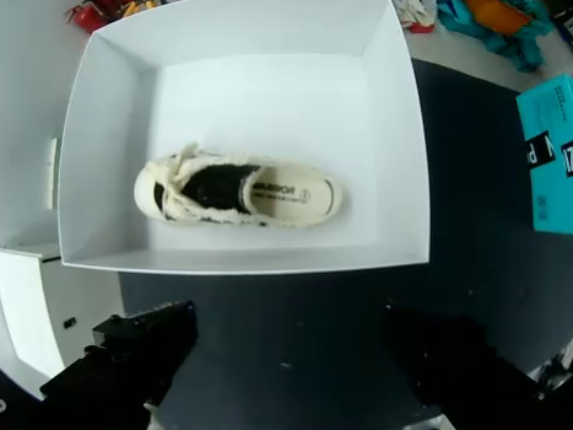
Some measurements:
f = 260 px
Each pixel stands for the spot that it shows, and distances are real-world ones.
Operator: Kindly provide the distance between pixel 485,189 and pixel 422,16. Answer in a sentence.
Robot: I get 1049 mm.
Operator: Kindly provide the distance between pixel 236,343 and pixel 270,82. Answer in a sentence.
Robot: I get 383 mm.
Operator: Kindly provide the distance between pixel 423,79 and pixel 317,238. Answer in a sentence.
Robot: I get 318 mm.
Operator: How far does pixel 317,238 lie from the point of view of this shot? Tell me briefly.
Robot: 344 mm, roughly.
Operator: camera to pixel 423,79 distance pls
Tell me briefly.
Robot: Close to 344 mm.
